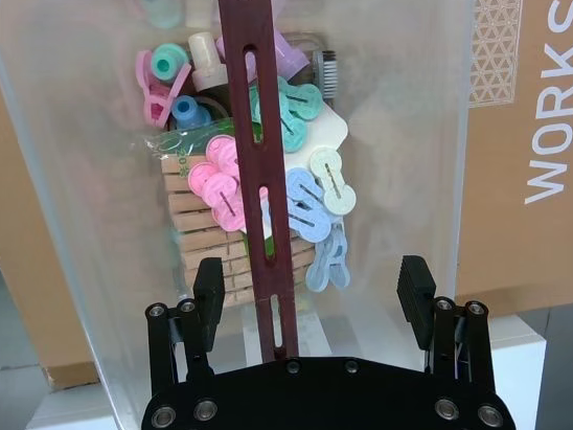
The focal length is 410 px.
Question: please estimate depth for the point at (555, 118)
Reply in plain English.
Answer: 14.1 inches.

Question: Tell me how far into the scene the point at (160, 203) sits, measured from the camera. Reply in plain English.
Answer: About 13.2 inches.

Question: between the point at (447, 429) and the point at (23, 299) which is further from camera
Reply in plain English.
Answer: The point at (23, 299) is further away.

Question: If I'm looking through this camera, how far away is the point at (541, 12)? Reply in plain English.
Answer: It's 12.8 inches away.

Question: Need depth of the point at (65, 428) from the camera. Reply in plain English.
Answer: Roughly 14.7 inches.

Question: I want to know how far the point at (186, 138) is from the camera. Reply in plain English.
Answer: 11.7 inches, roughly.

